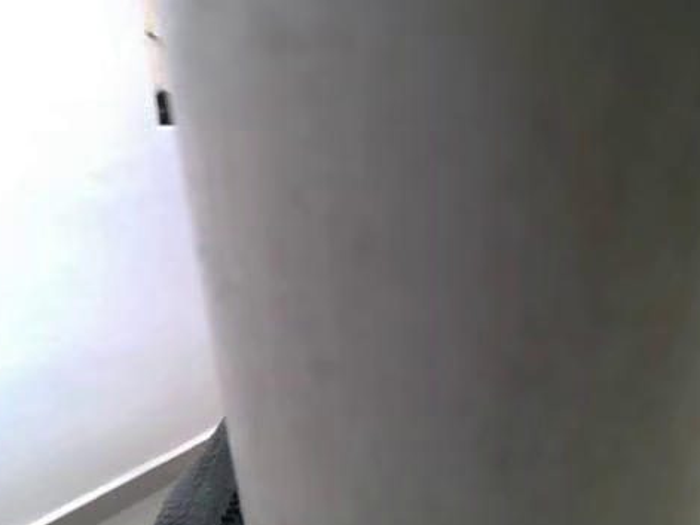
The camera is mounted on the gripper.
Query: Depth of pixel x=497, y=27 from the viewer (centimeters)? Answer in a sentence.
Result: Its depth is about 4.4 centimetres.
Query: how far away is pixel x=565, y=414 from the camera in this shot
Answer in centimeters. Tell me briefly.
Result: About 5.0 centimetres from the camera.
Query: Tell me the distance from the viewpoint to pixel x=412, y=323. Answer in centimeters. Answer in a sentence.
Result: It's about 5.1 centimetres away.
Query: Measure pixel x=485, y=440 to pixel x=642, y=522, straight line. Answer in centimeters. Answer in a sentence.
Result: The distance is about 1.7 centimetres.
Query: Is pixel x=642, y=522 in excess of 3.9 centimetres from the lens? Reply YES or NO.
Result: YES
